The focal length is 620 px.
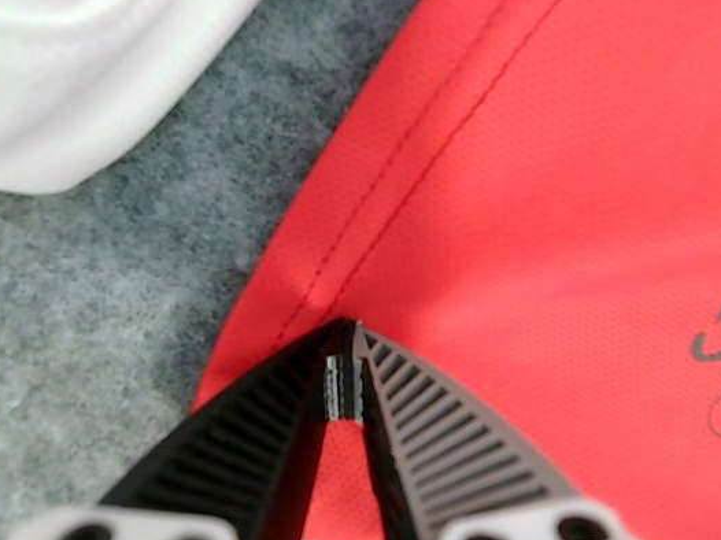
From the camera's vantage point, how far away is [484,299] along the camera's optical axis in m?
0.113

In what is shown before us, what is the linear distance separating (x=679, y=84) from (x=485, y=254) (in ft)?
0.137

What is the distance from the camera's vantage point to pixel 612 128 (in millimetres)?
103

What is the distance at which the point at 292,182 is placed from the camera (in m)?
0.105

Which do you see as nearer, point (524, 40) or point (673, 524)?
point (524, 40)

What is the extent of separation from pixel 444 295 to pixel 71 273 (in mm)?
65

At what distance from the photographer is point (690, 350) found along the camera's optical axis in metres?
0.121

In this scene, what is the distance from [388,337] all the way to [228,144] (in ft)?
0.149

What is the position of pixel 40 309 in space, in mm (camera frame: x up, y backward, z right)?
(-7, -112, -57)

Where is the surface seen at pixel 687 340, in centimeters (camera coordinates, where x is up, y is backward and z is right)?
(-1.3, -12.0, 6.3)

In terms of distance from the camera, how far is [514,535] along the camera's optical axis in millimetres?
70

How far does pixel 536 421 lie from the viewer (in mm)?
127

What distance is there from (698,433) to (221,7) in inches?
4.76

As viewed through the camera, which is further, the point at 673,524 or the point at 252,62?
the point at 673,524

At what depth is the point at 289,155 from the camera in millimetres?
103

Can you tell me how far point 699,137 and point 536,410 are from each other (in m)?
0.059

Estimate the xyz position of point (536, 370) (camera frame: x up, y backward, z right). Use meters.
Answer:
(-0.019, -0.121, 0.034)

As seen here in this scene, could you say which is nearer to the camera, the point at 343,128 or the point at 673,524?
the point at 343,128

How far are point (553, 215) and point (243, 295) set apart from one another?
5.6 cm

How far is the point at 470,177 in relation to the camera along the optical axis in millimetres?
104

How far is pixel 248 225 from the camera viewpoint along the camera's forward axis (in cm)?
10.7
